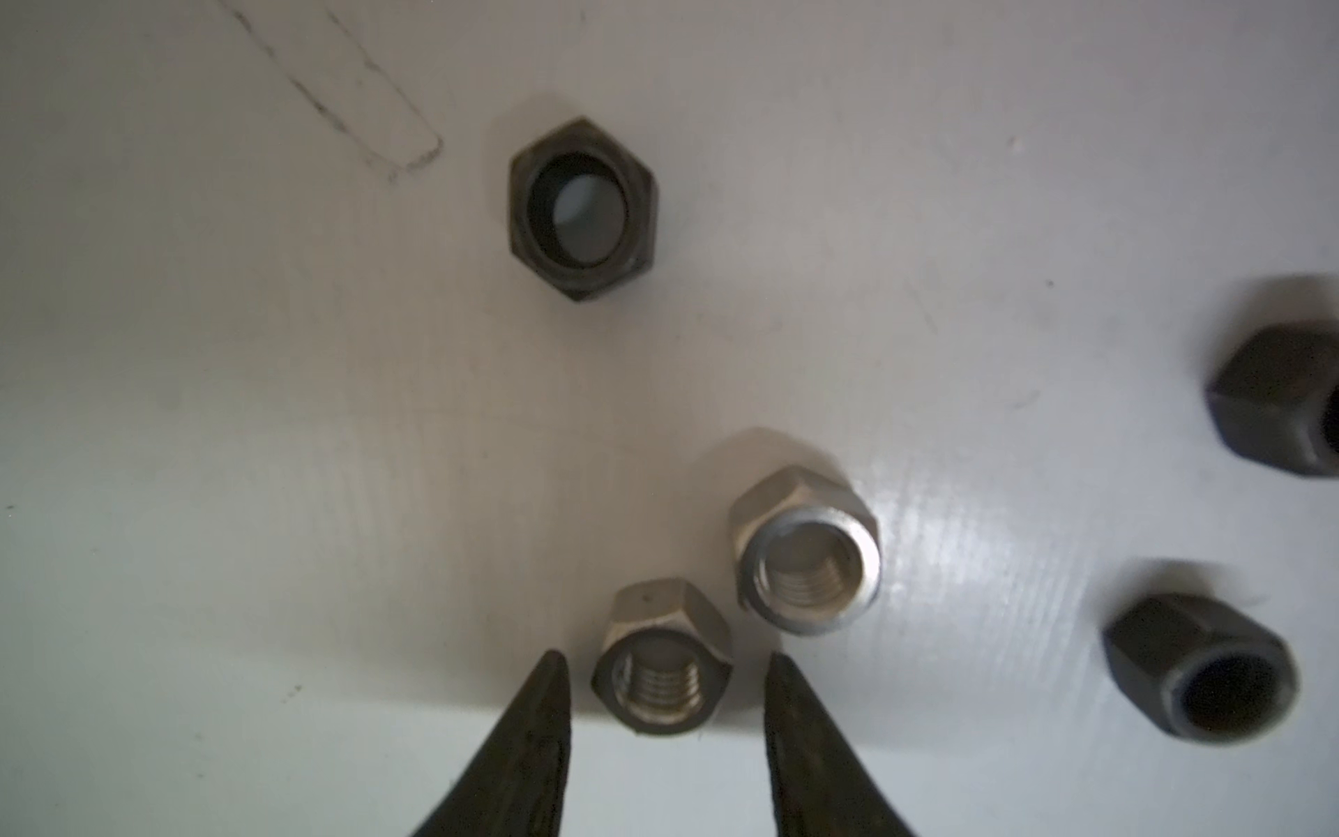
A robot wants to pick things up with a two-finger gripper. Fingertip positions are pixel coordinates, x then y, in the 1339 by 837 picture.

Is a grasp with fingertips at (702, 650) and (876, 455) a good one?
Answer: No

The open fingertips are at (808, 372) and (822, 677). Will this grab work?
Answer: Yes

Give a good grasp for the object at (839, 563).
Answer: [[732, 339], [860, 704]]

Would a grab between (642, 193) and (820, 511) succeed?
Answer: No

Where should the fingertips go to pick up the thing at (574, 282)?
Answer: [[547, 359], [647, 59]]

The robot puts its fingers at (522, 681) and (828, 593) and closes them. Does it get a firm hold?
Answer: No

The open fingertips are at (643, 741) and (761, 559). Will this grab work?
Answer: No

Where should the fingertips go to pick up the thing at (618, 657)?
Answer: [[549, 621], [782, 657]]

